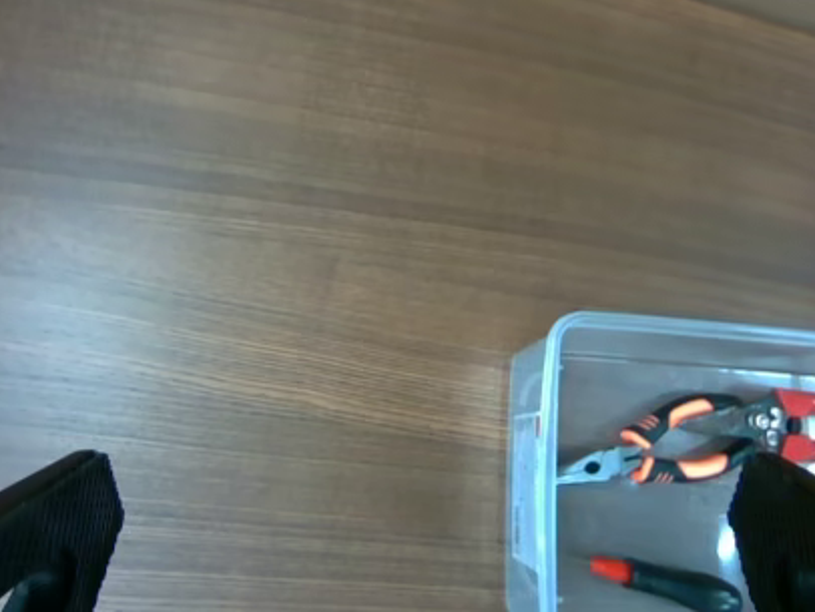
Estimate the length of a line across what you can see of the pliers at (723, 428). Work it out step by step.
Physical size ≈ 5.1 cm
Edges: (723, 394), (723, 473)
Size in the image = 473 - 394 = 79 px
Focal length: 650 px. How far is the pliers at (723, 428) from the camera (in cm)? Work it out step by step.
Distance from the camera = focal length · physical size / size in the image = 650 · 5.1 / 79 = 42.0 cm
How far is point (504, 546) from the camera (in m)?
0.401
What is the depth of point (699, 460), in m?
0.431
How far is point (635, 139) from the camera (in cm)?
49.6
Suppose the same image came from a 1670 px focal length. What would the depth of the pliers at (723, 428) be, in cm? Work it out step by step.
Distance from the camera = focal length · physical size / size in the image = 1670 · 5.1 / 79 = 107.8 cm
